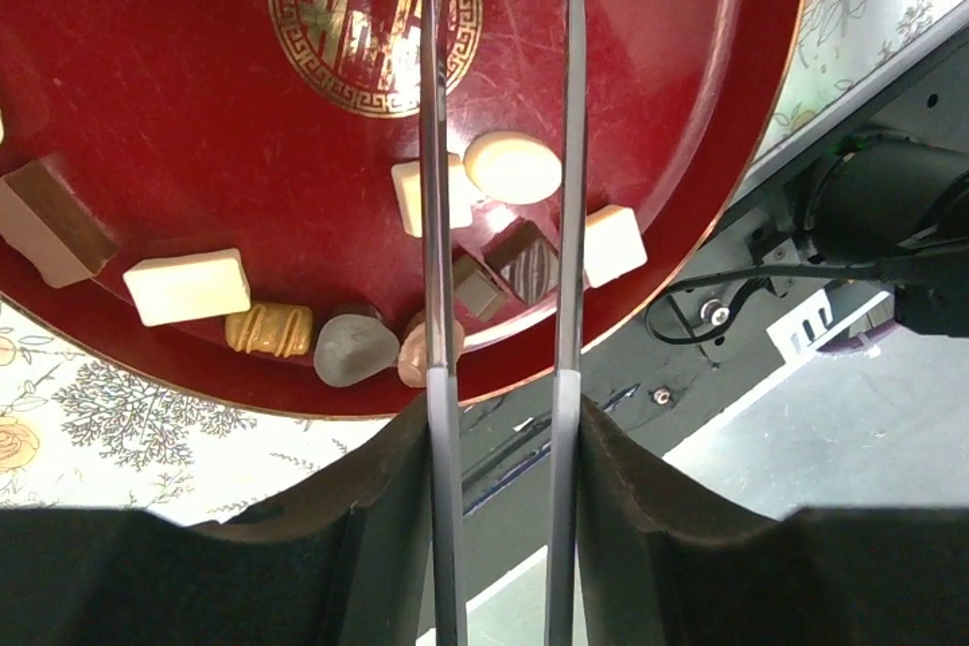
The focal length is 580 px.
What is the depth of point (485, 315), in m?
0.24
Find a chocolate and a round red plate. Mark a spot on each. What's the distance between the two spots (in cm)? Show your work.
Chocolate: at (26, 205), depth: about 17.2 cm
Round red plate: at (220, 120), depth: about 19.4 cm
Offset across the image: about 5.8 cm
Depth offset = 19.4 - 17.2 = 2.2 cm
Total distance = sqrt(offset across the image^2 + depth offset^2) = sqrt(5.8^2 + 2.2^2) = 6.2 cm
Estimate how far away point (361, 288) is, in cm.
23.5
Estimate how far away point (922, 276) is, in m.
0.20
